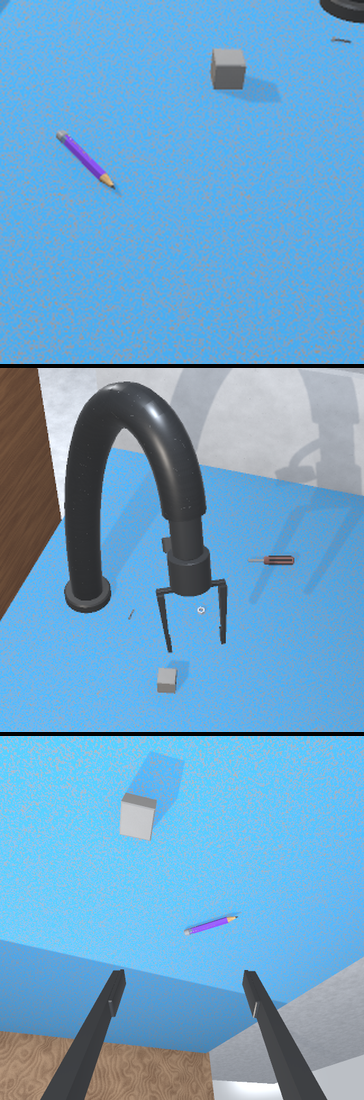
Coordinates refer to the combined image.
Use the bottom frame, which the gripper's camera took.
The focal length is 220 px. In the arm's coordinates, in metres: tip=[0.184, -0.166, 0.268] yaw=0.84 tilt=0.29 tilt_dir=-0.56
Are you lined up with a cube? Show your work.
Cube: at (137, 817)
Spot straight below the gripper: (177, 852)
Error right in the picture ≈ -0.038 m
Error up in the picture ≈ 0.053 m
Picture right, in the arm's axes = (cos(yaw), sin(yaw)) = (cos(0.84), sin(0.84)) = (0.667, 0.745)
Picture up, in the arm's axes = (-sin(yaw), cos(yaw)) = (-0.745, 0.667)
Move = error right · picture right + error up · picture up = -0.038 · (0.667, 0.745) + 0.053 · (-0.745, 0.667) = (-0.065, 0.007) m
New position = tip + move = (0.184, -0.166) + (-0.065, 0.007) = (0.119, -0.159) m
Length of the move = √((-0.065)² + 0.007²) = 0.065 m
Lined up (within 0.02 m)? 0.065 ≥ 0.02, so no
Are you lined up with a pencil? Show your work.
Pencil: at (208, 925)
Spot straight below the gripper: (177, 852)
Error right in the picture ≈ 0.047 m
Error up in the picture ≈ -0.118 m
Picture right, in the arm's axes = (cos(yaw), sin(yaw)) = (cos(0.84), sin(0.84)) = (0.667, 0.745)
Picture up, in the arm's axes = (-sin(yaw), cos(yaw)) = (-0.745, 0.667)
Move = error right · picture right + error up · picture up = 0.047 · (0.667, 0.745) + (-0.118) · (-0.745, 0.667) = (0.119, -0.044) m
New position = tip + move = (0.184, -0.166) + (0.119, -0.044) = (0.303, -0.210) m
Length of the move = √(0.119² + (-0.044)²) = 0.127 m
Lined up (within 0.02 m)? 0.127 ≥ 0.02, so no
